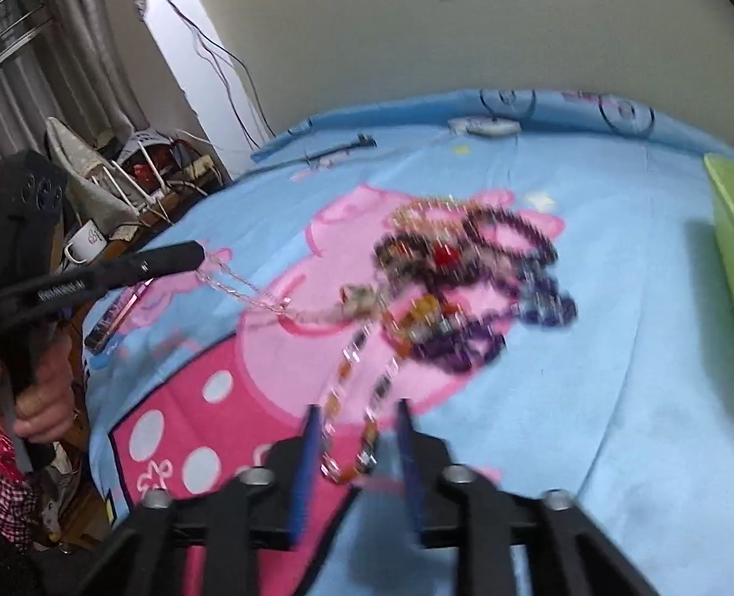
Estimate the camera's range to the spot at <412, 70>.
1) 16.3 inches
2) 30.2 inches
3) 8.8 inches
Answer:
1
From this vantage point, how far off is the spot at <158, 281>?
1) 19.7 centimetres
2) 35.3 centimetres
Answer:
2
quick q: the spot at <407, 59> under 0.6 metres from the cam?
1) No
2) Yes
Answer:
2
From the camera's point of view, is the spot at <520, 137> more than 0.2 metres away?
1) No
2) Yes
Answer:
2
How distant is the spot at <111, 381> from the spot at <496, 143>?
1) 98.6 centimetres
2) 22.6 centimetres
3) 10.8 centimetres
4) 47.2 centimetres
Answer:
4
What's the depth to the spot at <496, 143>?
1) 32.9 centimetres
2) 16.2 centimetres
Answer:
1
